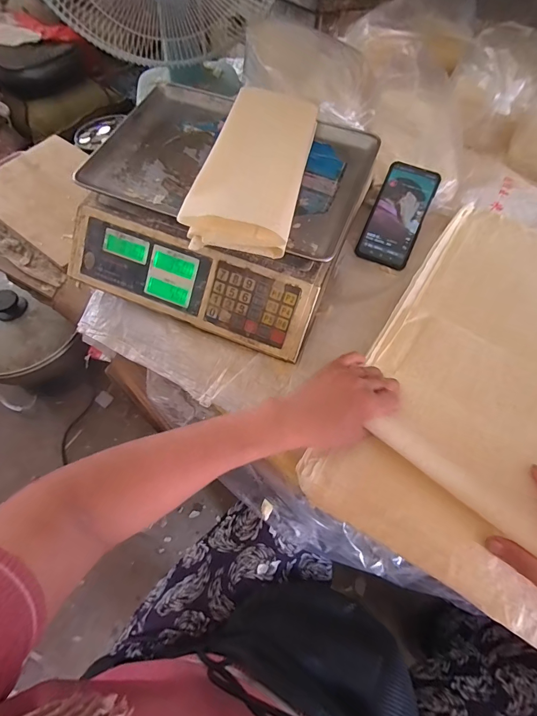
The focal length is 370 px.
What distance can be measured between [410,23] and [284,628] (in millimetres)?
959

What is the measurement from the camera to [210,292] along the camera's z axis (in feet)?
1.49

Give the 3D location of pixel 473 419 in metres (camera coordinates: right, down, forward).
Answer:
(0.222, 0.067, 0.399)

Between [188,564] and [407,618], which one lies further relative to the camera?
[407,618]

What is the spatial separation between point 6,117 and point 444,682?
70.48 inches

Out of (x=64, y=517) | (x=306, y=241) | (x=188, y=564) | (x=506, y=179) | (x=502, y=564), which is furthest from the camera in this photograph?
(x=506, y=179)

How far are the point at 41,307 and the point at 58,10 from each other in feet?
1.80

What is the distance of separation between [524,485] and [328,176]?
16.23 inches

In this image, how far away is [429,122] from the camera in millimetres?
552

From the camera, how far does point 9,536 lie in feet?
0.78

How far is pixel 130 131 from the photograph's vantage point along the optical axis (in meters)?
0.49

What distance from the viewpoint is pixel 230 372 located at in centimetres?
44.9

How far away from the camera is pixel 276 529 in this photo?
45.8cm

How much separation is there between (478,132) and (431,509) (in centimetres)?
59.4

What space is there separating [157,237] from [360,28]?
1.791 ft

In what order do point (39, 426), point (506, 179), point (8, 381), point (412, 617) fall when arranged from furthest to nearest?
point (39, 426) → point (8, 381) → point (412, 617) → point (506, 179)

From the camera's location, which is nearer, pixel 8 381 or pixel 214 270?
pixel 214 270

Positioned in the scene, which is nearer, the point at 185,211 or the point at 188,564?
the point at 185,211

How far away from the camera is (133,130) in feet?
1.61

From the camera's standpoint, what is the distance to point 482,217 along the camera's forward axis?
1.766ft

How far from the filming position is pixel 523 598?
320 millimetres

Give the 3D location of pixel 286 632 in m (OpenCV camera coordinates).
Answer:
(0.020, 0.291, 0.390)

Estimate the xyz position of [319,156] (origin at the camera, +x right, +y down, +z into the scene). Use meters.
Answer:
(0.067, -0.267, 0.488)
